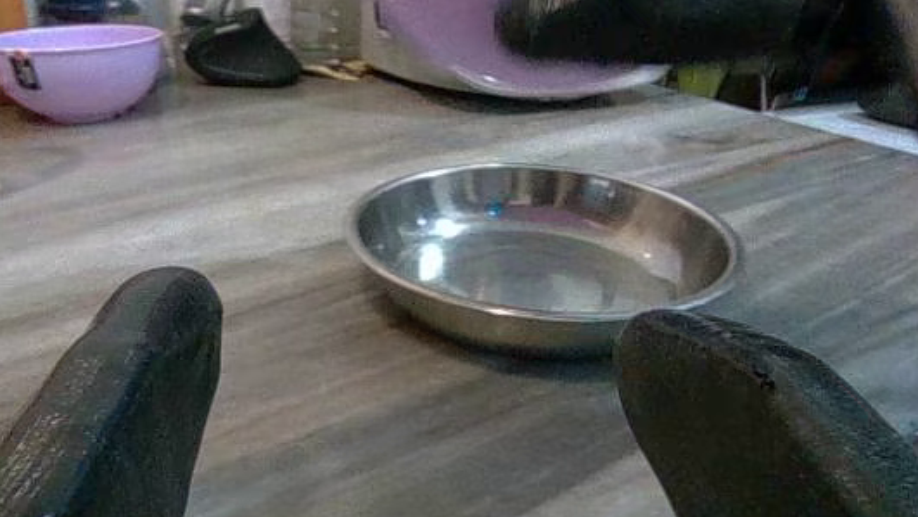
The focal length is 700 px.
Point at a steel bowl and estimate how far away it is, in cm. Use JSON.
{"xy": [517, 258], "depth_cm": 31.5}
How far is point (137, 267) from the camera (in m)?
0.322
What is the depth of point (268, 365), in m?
0.250
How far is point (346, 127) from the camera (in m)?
0.548
